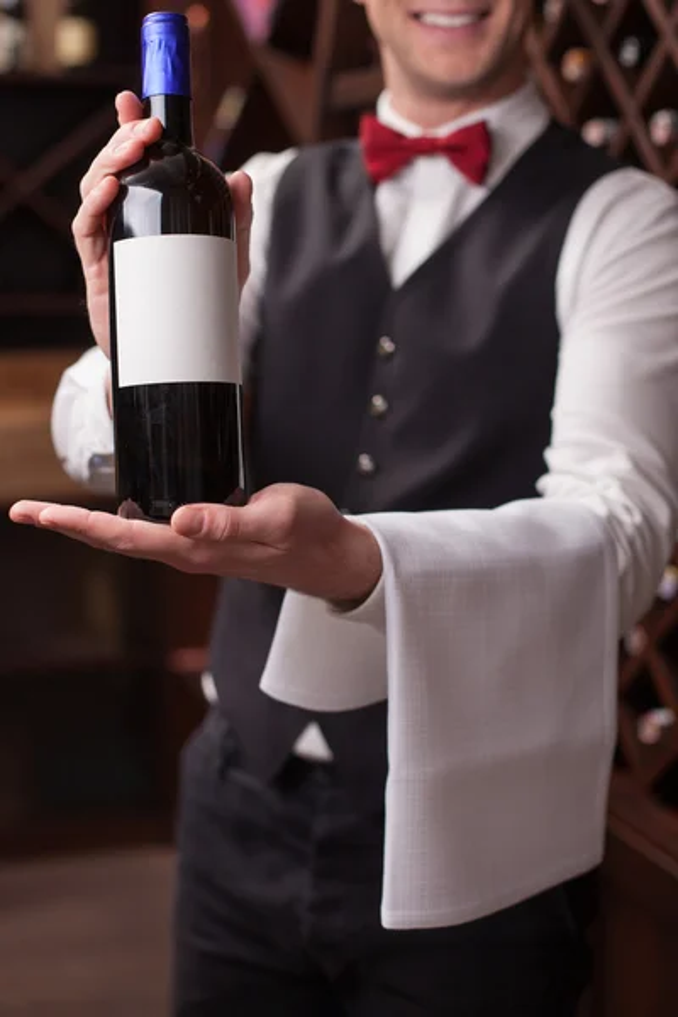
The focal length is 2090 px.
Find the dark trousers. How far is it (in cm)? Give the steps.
Location: (326, 911)
Edges: (180, 850), (573, 1005)
Apparent size = sqrt((573 - 180)^2 + (1005 - 850)^2) = 422 px
Physical size: about 35.8 cm
Distance from the camera = focal length * physical size / apparent size = 2090 * 35.8 / 422 = 177.3 cm
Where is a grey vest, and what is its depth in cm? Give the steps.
Location: (421, 378)
Edges: (248, 765), (553, 124)
Apparent size = sqrt((553 - 248)^2 + (765 - 124)^2) = 710 px
Physical size: about 59.9 cm
Distance from the camera = focal length * physical size / apparent size = 2090 * 59.9 / 710 = 176.3 cm
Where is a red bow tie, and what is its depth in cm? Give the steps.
Location: (409, 148)
Edges: (361, 144), (489, 151)
Apparent size = sqrt((489 - 361)^2 + (151 - 144)^2) = 128 px
Physical size: about 11.1 cm
Distance from the camera = focal length * physical size / apparent size = 2090 * 11.1 / 128 = 181.2 cm
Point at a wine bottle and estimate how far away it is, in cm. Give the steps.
Location: (172, 307)
Edges: (161, 12), (177, 505)
Apparent size = sqrt((177 - 161)^2 + (505 - 12)^2) = 493 px
Physical size: about 32.8 cm
Distance from the camera = focal length * physical size / apparent size = 2090 * 32.8 / 493 = 139.1 cm
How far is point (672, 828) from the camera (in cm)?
219.7
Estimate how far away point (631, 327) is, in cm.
165.7
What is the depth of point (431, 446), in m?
1.739
